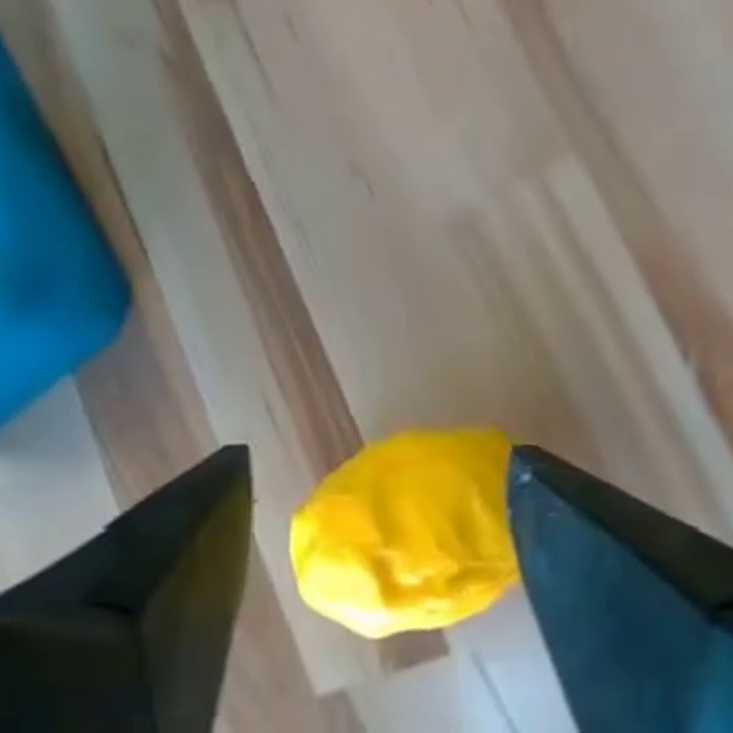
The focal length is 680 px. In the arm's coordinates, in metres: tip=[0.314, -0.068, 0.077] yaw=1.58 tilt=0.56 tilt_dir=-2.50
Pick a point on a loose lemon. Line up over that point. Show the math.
Loose lemon: at (408, 529)
Spot straight below the gripper: (442, 464)
Offset right in the picture ≈ -0.007 m
Offset up in the picture ≈ -0.014 m
Picture right, in the arm's axes = (cos(yaw), sin(yaw)) = (cos(1.58), sin(1.58)) = (-0.009, 1.000)
Picture up, in the arm's axes = (-sin(yaw), cos(yaw)) = (-1.000, -0.009)
Move = offset right × picture right + offset up × picture up = -0.007 × (-0.009, 1.000) + (-0.014) × (-1.000, -0.009) = (0.014, -0.007) m
Goal = tip + move = (0.314, -0.068) + (0.014, -0.007) = (0.328, -0.075) m
Length of the move = √(0.014² + (-0.007)²) = 0.016 m
Already lined up (within 0.02 m)? 0.016 < 0.02, so yes
